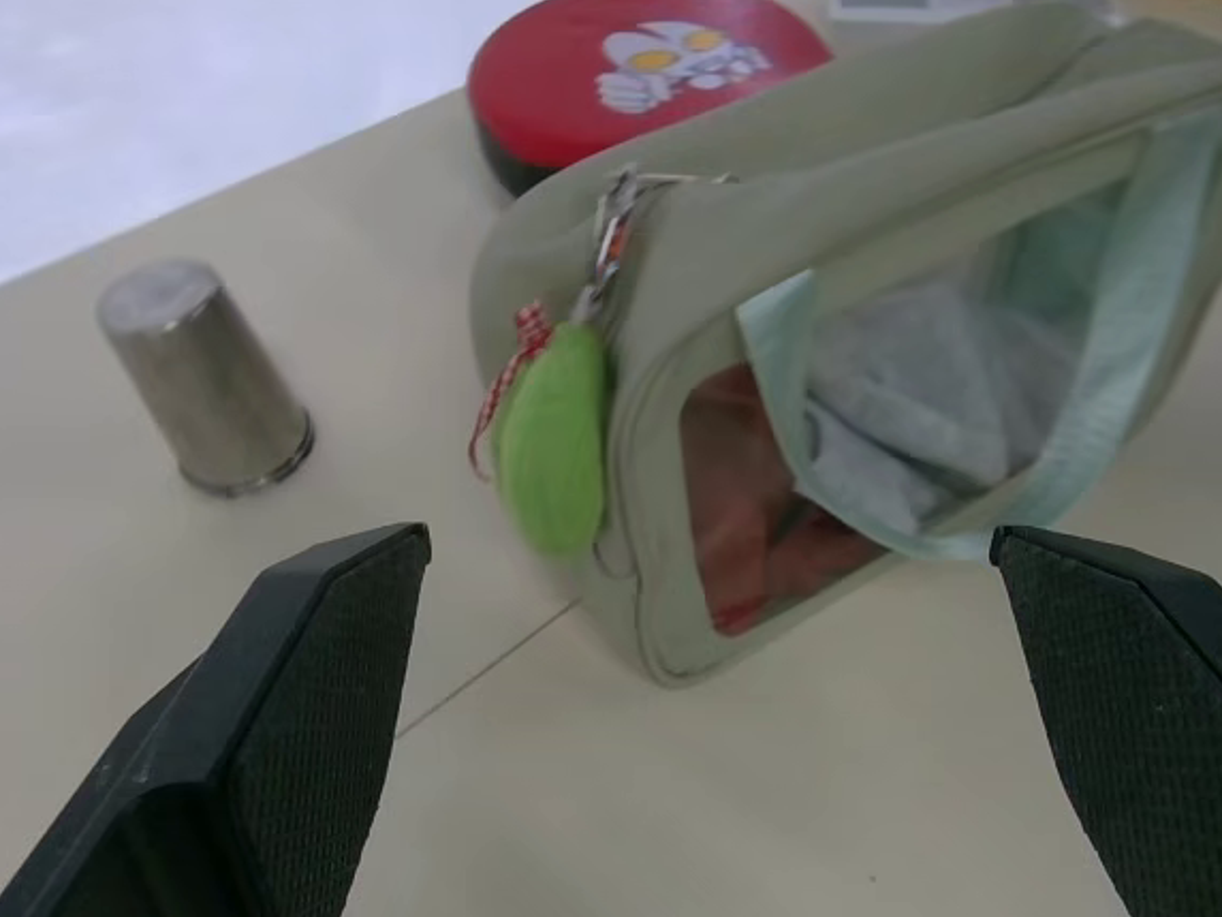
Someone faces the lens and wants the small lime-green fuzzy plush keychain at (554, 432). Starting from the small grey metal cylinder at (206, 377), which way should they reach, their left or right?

Left.

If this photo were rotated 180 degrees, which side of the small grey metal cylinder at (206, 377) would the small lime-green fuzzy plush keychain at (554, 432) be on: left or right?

Left.

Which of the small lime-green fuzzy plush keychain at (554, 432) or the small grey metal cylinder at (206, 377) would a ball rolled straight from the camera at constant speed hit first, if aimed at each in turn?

The small lime-green fuzzy plush keychain.

